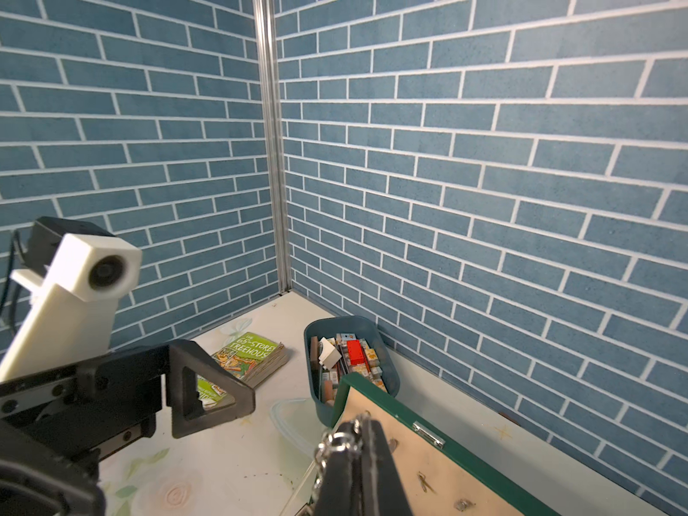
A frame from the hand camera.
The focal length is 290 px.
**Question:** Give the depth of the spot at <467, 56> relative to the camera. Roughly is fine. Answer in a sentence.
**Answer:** The range from the camera to the spot at <467, 56> is 18 inches.

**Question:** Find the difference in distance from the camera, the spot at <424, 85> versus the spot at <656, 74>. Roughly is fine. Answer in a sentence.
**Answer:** The spot at <424, 85> sits deeper in the scene than the spot at <656, 74>, by 7 inches.

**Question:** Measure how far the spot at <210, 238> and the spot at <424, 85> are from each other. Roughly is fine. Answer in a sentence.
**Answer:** The estimated distance from the spot at <424, 85> to the spot at <210, 238> is 24 inches.

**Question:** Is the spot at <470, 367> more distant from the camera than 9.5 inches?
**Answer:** yes

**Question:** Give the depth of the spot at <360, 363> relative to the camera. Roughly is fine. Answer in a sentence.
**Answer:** From the lens, the spot at <360, 363> is about 25 inches away.

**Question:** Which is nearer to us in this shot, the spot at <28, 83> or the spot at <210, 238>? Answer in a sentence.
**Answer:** Between the spot at <210, 238> and the spot at <28, 83>, the nearer to the camera turns out to be the spot at <28, 83>.

